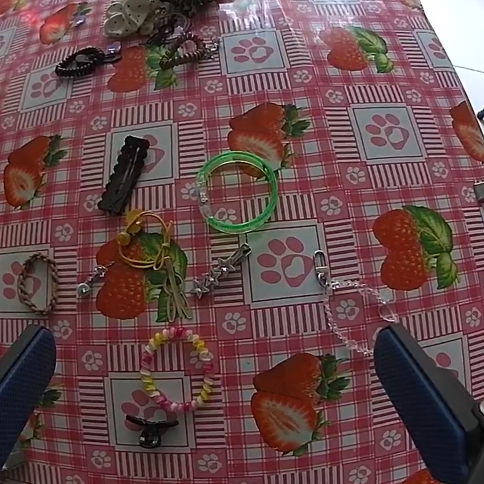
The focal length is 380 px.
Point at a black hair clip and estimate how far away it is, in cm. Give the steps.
Location: (132, 155)
Endpoints: (109, 212), (140, 138)
Size in pixels = sqrt((140 - 109)^2 + (212 - 138)^2) = 80 px
Physical size ≈ 8.0 cm
Distance from the camera = focal length * physical size / size in pixels = 380 * 8.0 / 80 = 38.0 cm
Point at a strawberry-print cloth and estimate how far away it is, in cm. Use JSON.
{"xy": [330, 75], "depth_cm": 38.5}
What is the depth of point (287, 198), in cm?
34.2
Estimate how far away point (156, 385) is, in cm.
30.0
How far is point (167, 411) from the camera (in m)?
0.29
